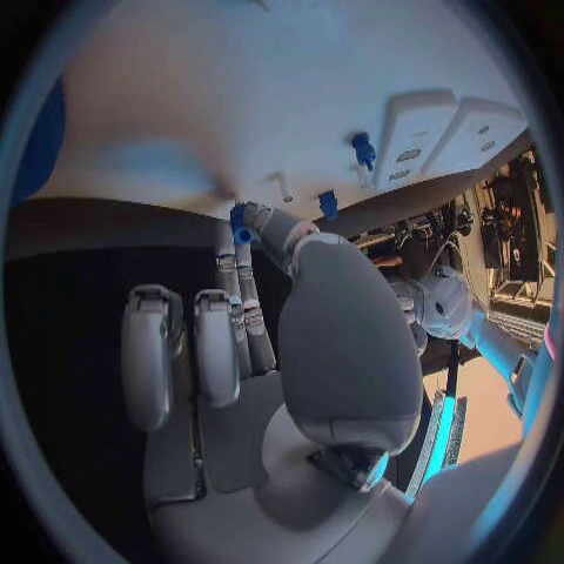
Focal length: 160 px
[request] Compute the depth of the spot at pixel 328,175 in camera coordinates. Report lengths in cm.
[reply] 13.6
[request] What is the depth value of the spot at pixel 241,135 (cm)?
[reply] 7.3
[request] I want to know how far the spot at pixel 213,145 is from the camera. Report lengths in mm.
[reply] 72
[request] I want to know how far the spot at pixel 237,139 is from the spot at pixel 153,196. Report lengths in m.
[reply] 0.069
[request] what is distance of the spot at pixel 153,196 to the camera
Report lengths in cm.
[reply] 8.7
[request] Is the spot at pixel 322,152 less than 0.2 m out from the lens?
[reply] yes
